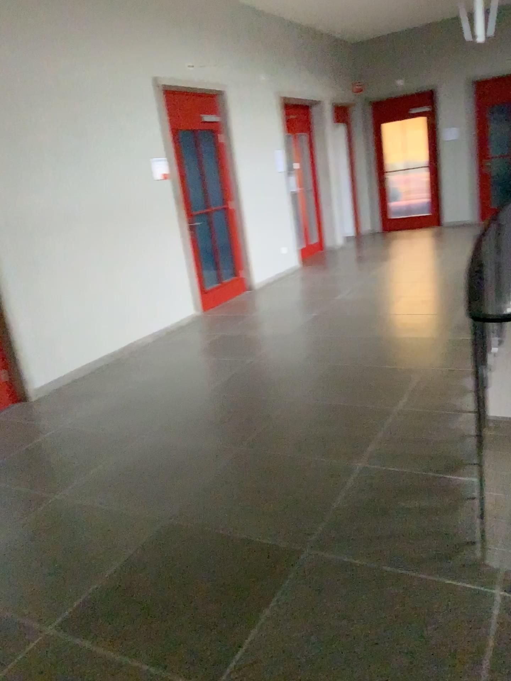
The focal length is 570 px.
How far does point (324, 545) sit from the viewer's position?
7.22 feet

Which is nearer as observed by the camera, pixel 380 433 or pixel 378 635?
pixel 378 635

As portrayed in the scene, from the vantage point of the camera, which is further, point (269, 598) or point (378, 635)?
point (269, 598)

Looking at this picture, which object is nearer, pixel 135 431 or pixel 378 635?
pixel 378 635

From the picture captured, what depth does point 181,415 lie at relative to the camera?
3.65 metres

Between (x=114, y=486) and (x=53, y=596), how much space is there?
761mm

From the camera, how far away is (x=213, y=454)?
305 centimetres

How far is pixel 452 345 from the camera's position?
13.7 feet

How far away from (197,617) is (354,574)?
568 millimetres

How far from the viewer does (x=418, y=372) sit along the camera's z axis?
378 centimetres

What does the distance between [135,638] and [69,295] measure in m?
3.38

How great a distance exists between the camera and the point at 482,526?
218cm

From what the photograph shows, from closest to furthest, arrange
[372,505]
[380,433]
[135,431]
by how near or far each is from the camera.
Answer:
[372,505] < [380,433] < [135,431]

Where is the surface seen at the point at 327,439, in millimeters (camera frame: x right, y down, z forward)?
(394, 571, 3053)

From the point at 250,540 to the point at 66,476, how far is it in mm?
1249

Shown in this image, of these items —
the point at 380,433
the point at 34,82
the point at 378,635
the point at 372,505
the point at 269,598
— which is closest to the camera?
the point at 378,635

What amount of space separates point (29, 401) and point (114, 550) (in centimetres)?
229

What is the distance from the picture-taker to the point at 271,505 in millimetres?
2516

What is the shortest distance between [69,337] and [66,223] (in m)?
0.96

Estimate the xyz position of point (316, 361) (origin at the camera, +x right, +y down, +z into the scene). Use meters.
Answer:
(0.47, 0.22, 4.27)

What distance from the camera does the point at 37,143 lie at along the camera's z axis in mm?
4480

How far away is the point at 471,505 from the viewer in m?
2.31

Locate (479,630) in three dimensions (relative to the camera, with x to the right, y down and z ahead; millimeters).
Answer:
(679, 898, 1710)
